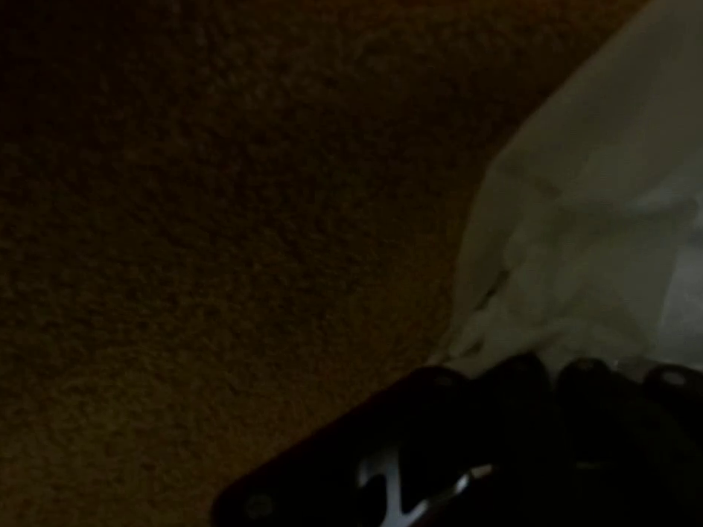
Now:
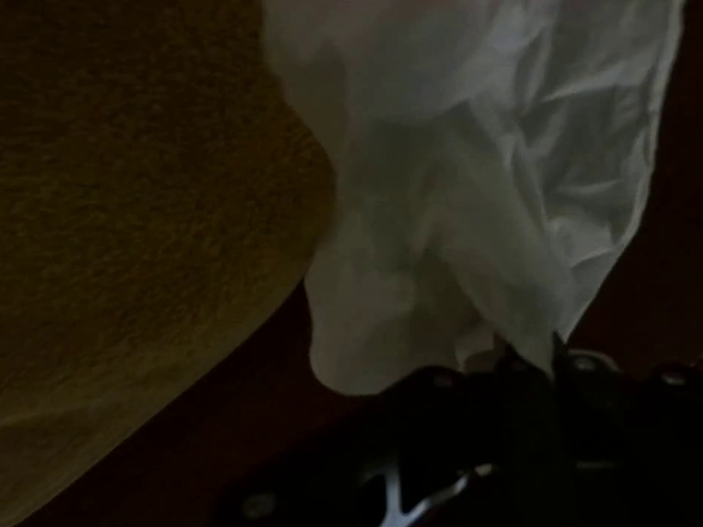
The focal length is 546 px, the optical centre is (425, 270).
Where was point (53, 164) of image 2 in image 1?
[117, 404]
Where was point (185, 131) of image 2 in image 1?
[273, 347]
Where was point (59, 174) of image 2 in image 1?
[123, 412]
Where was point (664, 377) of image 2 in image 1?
on the gripper
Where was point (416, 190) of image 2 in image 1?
hidden
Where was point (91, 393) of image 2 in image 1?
out of view
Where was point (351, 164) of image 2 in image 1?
hidden
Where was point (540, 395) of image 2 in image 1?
on the gripper
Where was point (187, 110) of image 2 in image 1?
[276, 327]
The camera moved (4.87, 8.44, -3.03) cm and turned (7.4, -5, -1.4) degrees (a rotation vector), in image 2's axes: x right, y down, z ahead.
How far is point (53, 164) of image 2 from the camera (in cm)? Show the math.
Match in image 1: (117, 404)
Lens distortion: small
Without the rotation = (117, 404) rotated by (-7.4, 5, 1.4) degrees = (163, 467)
Parallax in y = 467 - 164 = 303 px
Pixels from centre = 467 - 270 = 197 px
Depth = (focal length × move down - pixels from centre × move ahead) / parallax = (546 × 8.44 - 197 × (-3.03)) / 303 = (4608.24 - (-596.91)) / 303 = 5205.15 / 303 = 17.2 cm
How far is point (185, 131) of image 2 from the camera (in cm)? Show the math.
Match in image 1: (273, 347)
Lens distortion: small
Without the rotation = (273, 347) rotated by (-7.4, 5, 1.4) degrees = (317, 415)
Parallax in y = 415 - 131 = 284 px
Pixels from centre = 415 - 270 = 145 px
Depth = (focal length × move down - pixels from centre × move ahead) / parallax = (546 × 8.44 - 145 × (-3.03)) / 284 = (4608.24 - (-439.35)) / 284 = 5047.59 / 284 = 17.8 cm
